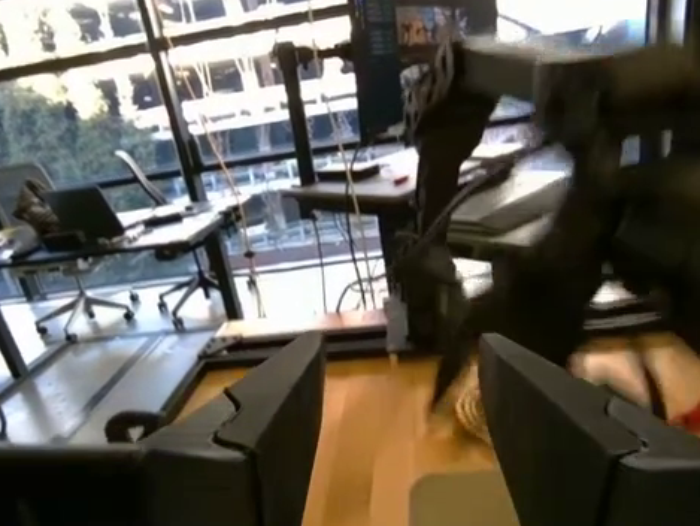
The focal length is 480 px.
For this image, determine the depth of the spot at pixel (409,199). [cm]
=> 113.4 centimeters
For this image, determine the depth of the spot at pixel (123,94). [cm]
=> 343.9 centimeters
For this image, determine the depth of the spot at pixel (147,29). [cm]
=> 329.3 centimeters
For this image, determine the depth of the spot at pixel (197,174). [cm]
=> 358.6 centimeters
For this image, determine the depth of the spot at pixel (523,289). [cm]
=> 31.6 centimeters
